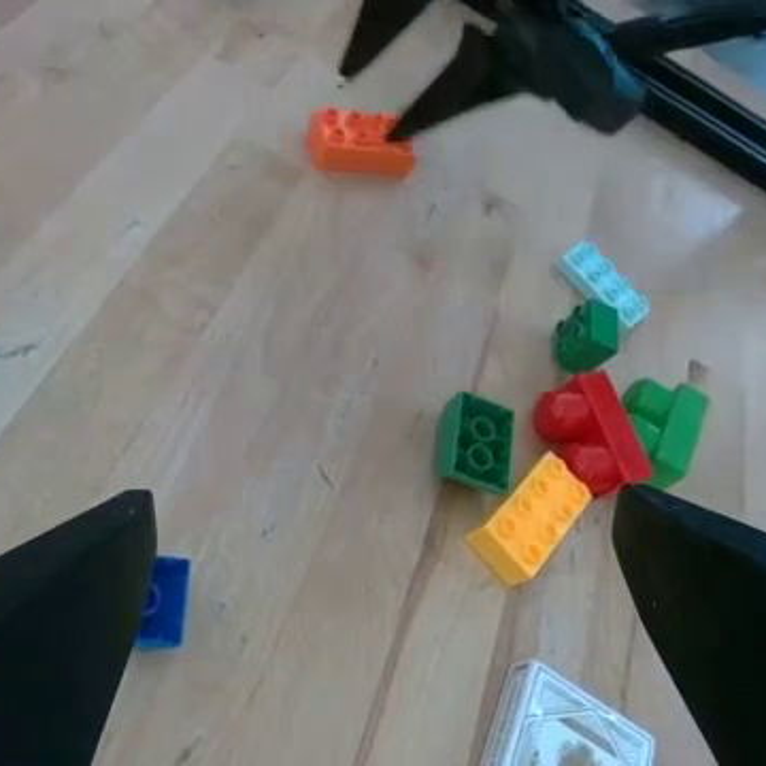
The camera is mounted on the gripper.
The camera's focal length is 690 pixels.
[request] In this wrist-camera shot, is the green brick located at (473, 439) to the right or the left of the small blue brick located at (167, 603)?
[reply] right
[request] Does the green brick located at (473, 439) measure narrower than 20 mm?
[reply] no
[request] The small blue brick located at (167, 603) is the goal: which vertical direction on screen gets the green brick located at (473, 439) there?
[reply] down
